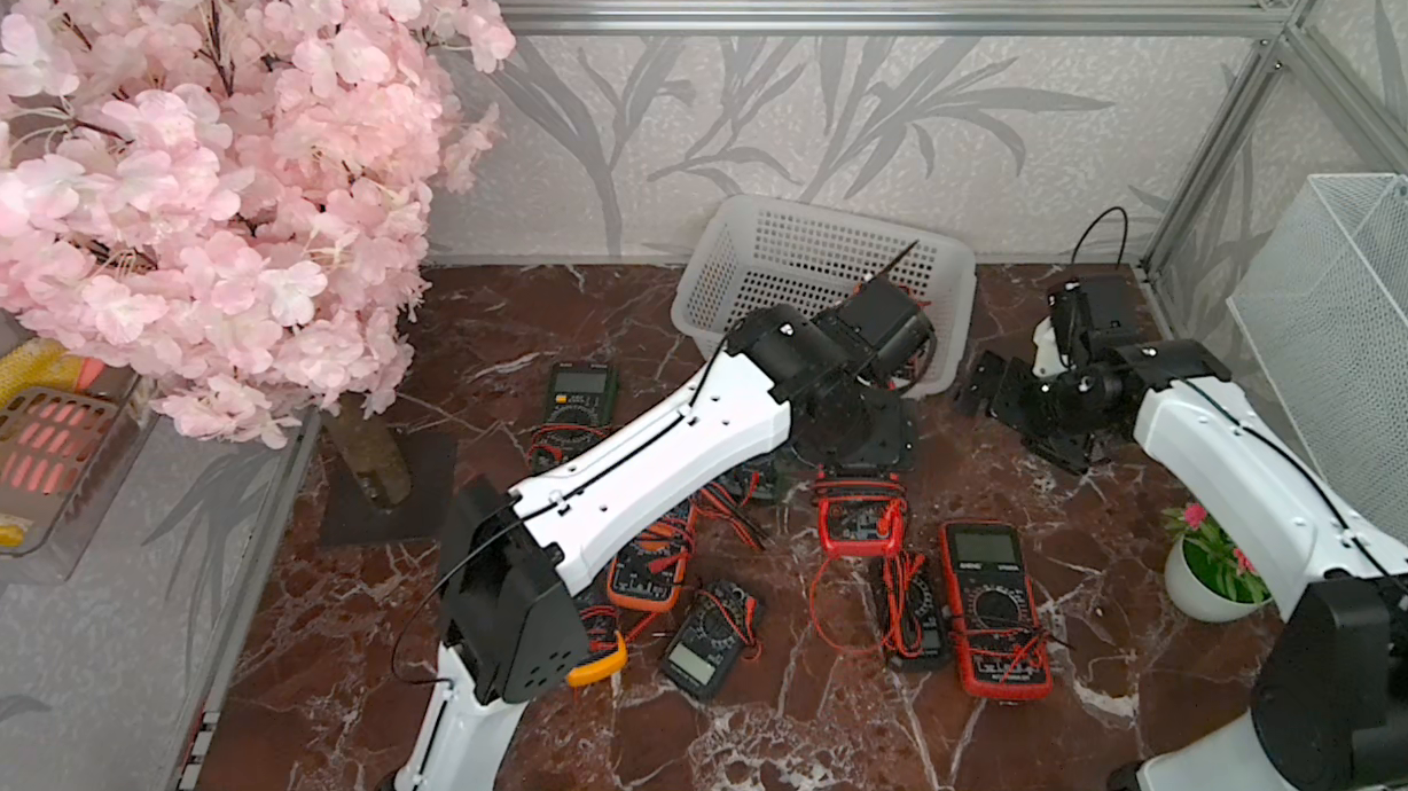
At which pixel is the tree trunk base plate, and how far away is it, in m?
(427, 508), 0.977 m
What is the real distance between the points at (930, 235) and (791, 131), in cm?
23.2
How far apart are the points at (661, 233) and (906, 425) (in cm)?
60.5
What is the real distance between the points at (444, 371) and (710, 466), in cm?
67.4
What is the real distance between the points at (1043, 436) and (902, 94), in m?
0.502
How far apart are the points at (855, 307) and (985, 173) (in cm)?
63.2
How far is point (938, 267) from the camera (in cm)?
113.5
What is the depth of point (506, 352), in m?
1.135
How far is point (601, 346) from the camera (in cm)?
113.6
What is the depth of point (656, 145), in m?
1.126
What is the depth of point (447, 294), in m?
1.203
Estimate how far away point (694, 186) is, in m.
1.176
